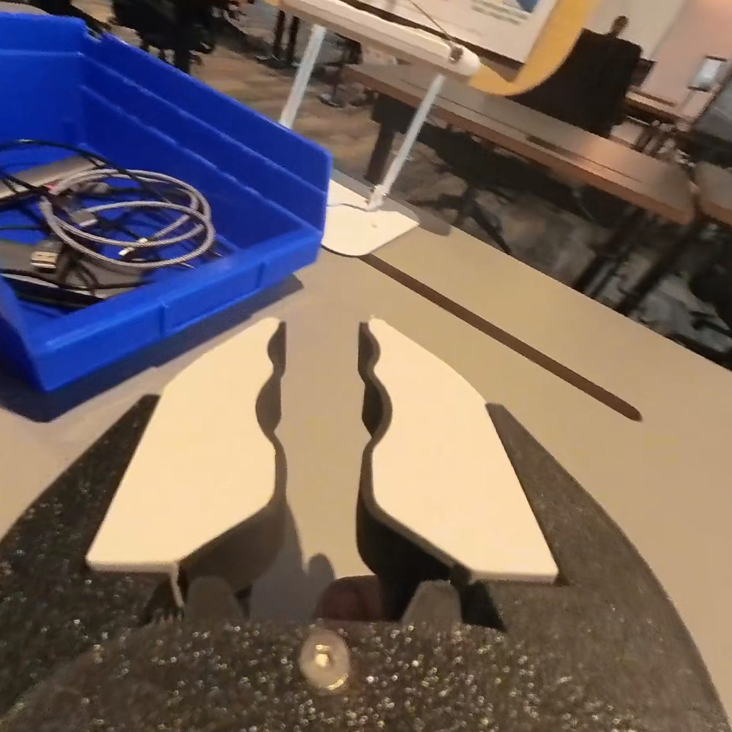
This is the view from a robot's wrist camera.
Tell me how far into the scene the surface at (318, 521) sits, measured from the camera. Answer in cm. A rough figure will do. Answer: That's 21 centimeters.
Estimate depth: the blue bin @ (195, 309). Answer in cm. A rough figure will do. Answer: The camera is 24 centimeters from the blue bin @ (195, 309).
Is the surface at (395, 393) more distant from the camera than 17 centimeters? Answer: no
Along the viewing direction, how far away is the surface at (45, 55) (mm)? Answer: It's about 324 millimeters away.
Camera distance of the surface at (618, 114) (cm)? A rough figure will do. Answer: I'd estimate 278 centimeters.
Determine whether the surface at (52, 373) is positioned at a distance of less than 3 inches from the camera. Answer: no
